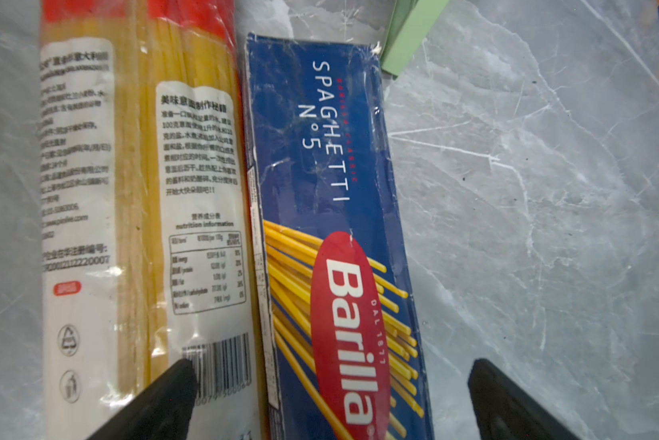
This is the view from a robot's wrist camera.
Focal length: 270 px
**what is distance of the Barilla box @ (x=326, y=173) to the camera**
122 millimeters

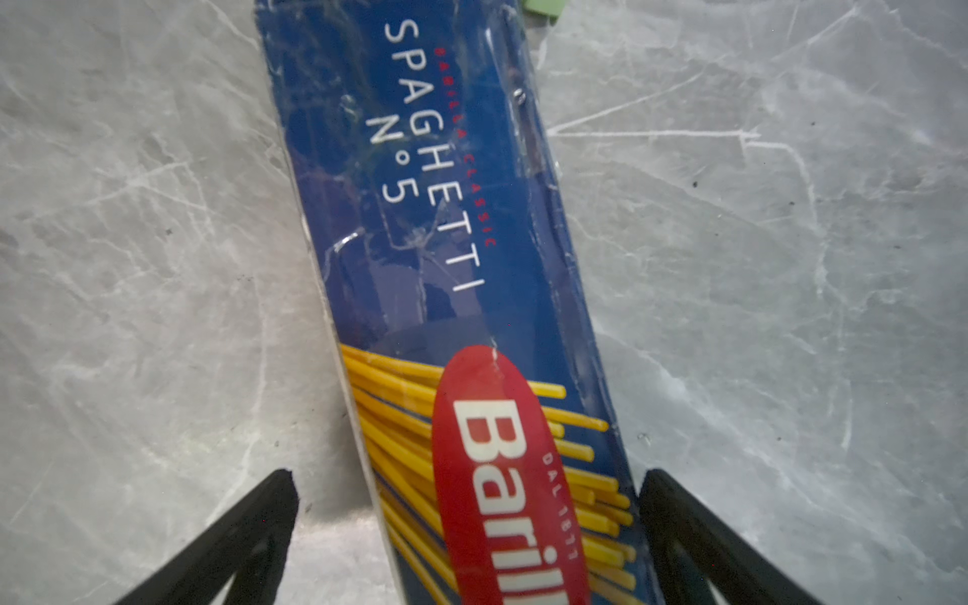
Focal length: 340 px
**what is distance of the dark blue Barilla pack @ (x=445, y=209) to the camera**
85 millimeters

